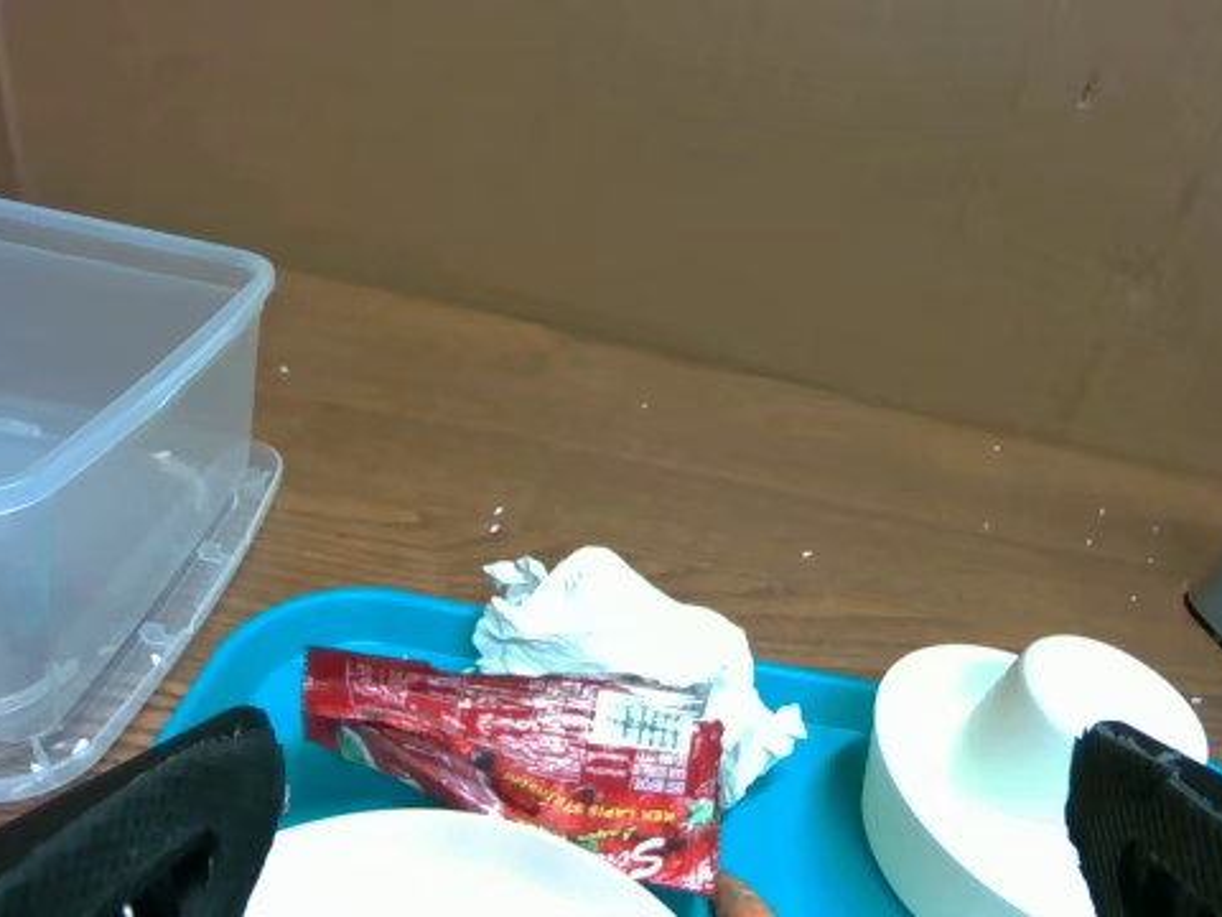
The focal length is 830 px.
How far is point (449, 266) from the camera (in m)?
0.597
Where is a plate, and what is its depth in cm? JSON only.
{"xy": [403, 862], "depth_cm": 22.7}
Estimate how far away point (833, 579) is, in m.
0.423
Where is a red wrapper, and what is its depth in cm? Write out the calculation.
Location: (566, 752)
Opposite edges: (306, 716), (716, 795)
Size in pixels = sqrt((716 - 306)^2 + (795 - 716)^2) = 418 px
Actual size: about 12.8 cm
Depth = focal length * actual size / size in pixels = 830 * 12.8 / 418 = 25.4 cm
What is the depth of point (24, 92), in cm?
54.4
